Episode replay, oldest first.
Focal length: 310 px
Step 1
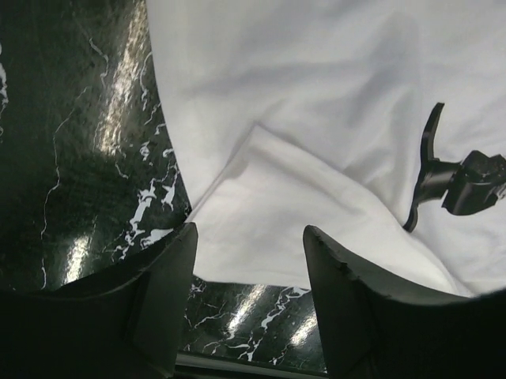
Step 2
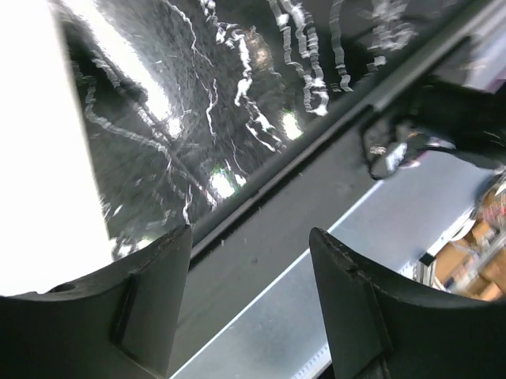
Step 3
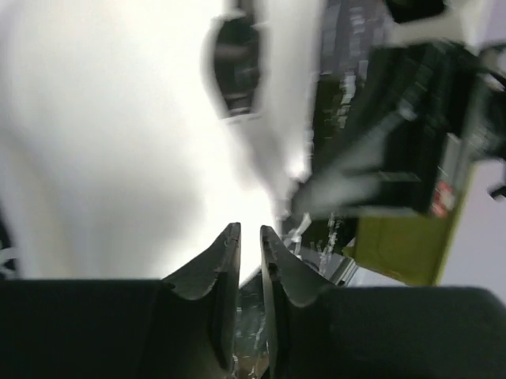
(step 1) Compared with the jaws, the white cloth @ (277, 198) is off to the right.
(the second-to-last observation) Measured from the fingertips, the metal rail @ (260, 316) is 32 cm away.
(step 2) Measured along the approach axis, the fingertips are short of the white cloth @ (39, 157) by 5 cm.
